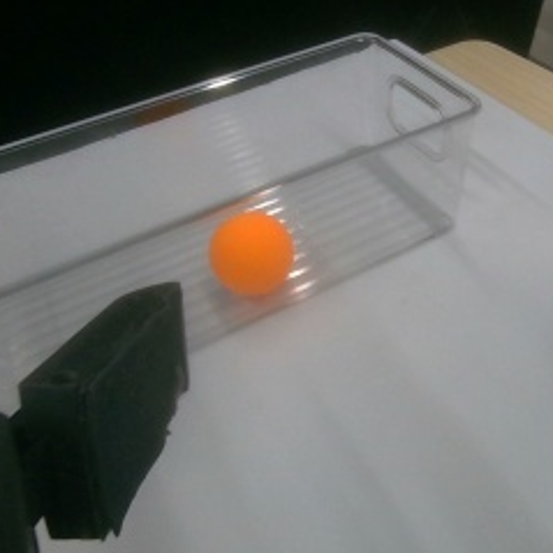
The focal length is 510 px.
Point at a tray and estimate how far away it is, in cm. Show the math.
Location: (1, 241)
Edge pixels: (121, 110), (196, 347)
Size in pixels = √((196 - 121)² + (347 - 110)²) = 249 px
Actual size ≈ 11.9 cm
Depth = focal length · actual size / size in pixels = 510 · 11.9 / 249 = 24.4 cm
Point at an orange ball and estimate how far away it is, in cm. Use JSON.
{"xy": [251, 246], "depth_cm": 21.3}
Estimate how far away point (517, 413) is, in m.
0.208
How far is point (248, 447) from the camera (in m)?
0.204
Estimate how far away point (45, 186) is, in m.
0.244
